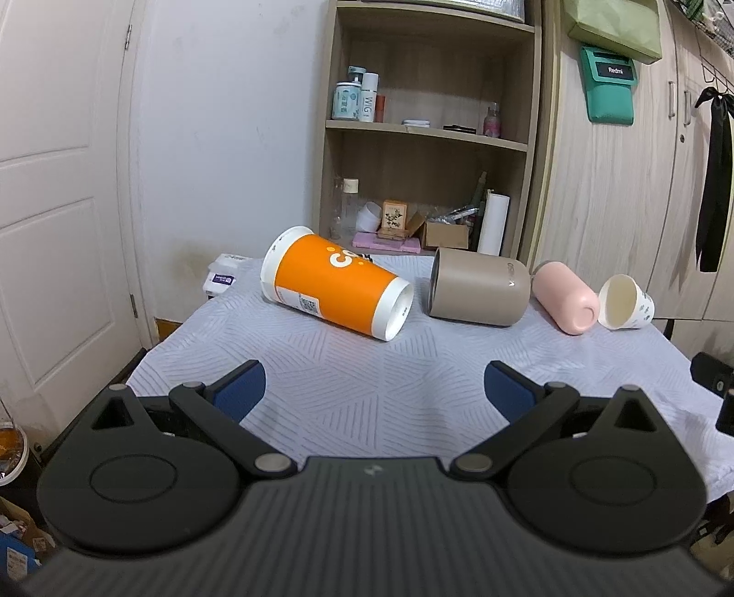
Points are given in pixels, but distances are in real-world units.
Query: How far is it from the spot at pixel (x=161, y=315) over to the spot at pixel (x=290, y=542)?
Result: Measured point to point, the spot at pixel (x=161, y=315) and the spot at pixel (x=290, y=542) are 163.1 cm apart.
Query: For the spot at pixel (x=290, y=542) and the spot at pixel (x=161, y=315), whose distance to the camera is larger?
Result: Given the spot at pixel (x=290, y=542) and the spot at pixel (x=161, y=315), the farther one from the lens is the spot at pixel (x=161, y=315).
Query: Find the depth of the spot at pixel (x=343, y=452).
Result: The range from the camera to the spot at pixel (x=343, y=452) is 19.4 cm.
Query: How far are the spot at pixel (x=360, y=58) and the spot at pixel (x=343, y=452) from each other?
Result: The spot at pixel (x=360, y=58) and the spot at pixel (x=343, y=452) sit about 104.6 cm from each other.
